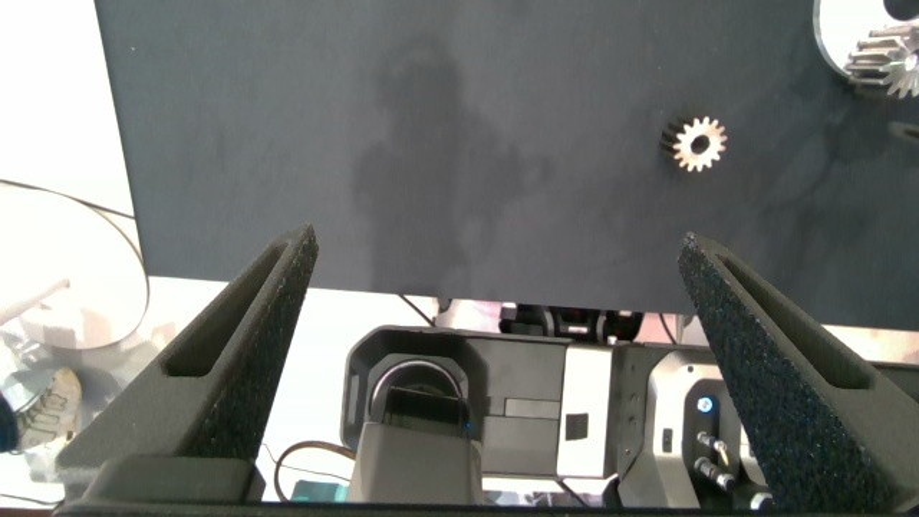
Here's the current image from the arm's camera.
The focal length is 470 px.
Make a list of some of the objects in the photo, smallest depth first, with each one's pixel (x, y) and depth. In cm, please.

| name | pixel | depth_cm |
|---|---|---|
| small metal gear | [889, 58] | 33.7 |
| small metal gear | [695, 144] | 37.1 |

